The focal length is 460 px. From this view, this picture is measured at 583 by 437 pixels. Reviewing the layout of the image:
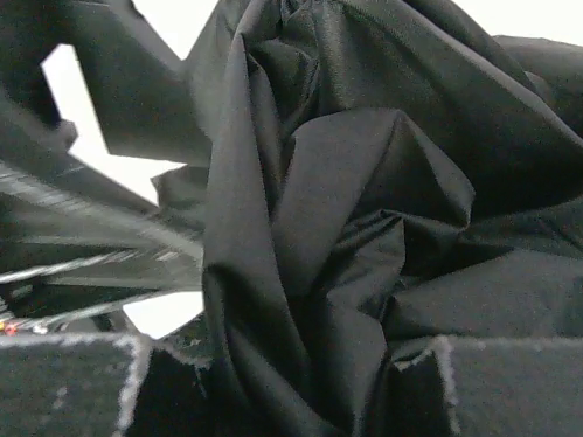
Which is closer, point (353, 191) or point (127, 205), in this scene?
point (353, 191)

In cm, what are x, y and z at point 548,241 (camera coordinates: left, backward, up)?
(-6.0, -10.4, -0.5)

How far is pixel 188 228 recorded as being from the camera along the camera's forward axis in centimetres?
15.0

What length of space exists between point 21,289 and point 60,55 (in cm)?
8.6

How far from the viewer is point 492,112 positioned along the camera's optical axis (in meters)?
0.103

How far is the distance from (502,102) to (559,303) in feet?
0.149

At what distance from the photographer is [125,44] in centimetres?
17.6

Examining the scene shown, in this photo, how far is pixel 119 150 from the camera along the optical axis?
0.212 m

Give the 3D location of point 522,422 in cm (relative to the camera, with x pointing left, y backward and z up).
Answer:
(-1.6, -3.1, -1.4)

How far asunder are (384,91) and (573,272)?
2.25 inches

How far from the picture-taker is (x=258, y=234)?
8.2 centimetres

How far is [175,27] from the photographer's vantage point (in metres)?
0.491

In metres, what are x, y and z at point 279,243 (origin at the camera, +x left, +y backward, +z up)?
(0.002, -0.085, -0.004)

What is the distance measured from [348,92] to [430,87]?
1.9cm

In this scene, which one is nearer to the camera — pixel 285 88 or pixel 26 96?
pixel 285 88

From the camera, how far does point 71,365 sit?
0.116 feet

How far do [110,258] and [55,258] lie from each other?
0.017 meters

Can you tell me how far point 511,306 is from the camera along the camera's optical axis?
0.291ft

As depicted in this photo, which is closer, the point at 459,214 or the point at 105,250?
the point at 459,214

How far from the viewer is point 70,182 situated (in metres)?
0.128

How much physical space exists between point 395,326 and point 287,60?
63 millimetres
